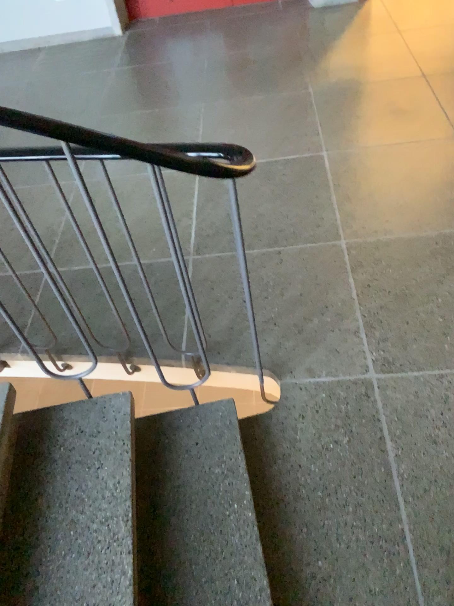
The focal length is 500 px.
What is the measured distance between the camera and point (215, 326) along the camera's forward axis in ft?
6.53

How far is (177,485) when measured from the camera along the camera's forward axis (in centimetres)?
143

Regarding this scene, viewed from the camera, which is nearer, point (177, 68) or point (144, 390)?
point (144, 390)

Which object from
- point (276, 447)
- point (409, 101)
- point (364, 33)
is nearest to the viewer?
point (276, 447)

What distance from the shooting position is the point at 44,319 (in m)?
2.09

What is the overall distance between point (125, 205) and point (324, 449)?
1565 mm

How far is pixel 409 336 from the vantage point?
5.99 feet

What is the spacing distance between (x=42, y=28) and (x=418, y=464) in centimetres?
431

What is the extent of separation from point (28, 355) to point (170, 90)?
86.9 inches

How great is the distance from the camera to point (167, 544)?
1324 mm

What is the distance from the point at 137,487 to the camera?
145cm

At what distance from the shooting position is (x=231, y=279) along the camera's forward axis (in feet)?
7.07

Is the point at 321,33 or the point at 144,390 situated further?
the point at 321,33

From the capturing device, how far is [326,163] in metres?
2.62

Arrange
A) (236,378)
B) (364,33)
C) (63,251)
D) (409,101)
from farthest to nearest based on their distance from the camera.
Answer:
1. (364,33)
2. (409,101)
3. (63,251)
4. (236,378)

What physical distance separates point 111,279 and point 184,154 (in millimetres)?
1229

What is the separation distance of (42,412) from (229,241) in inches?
45.9

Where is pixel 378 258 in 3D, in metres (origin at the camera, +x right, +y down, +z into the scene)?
(0.64, -0.16, 2.12)

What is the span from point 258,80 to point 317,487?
2.77 m

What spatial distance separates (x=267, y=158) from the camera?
2.74 m

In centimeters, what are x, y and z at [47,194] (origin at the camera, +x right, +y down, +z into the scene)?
(-93, -54, 262)

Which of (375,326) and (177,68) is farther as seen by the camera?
(177,68)

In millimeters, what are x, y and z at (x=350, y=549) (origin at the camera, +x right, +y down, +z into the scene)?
(340, 692, 1377)
